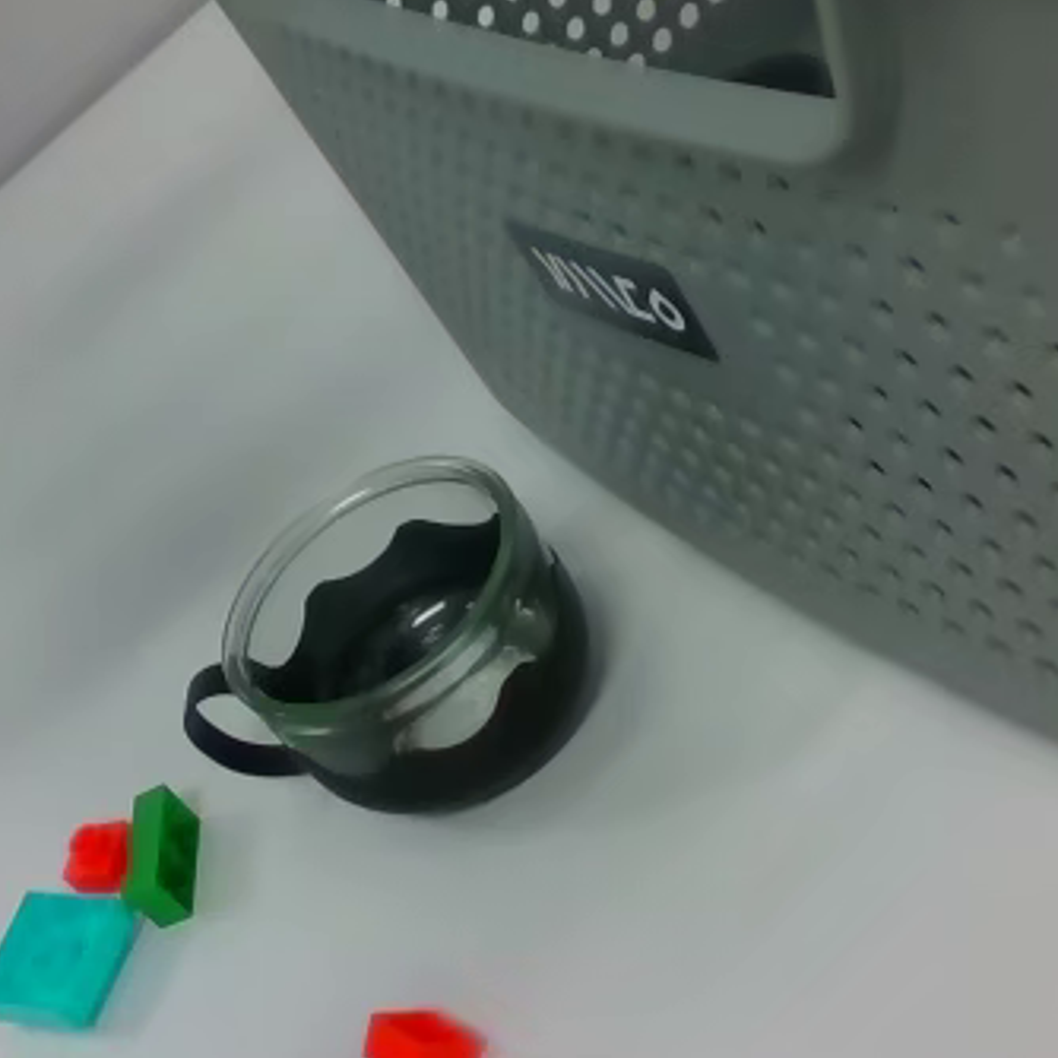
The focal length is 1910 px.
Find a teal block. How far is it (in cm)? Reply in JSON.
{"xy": [58, 961], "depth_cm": 44.5}
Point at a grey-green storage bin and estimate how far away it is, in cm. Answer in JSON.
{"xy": [958, 343], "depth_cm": 25.9}
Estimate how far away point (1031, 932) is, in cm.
32.7
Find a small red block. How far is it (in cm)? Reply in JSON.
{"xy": [422, 1053], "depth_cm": 36.6}
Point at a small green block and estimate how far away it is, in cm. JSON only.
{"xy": [163, 825], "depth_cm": 45.2}
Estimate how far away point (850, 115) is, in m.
0.226
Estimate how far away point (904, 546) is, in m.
0.322
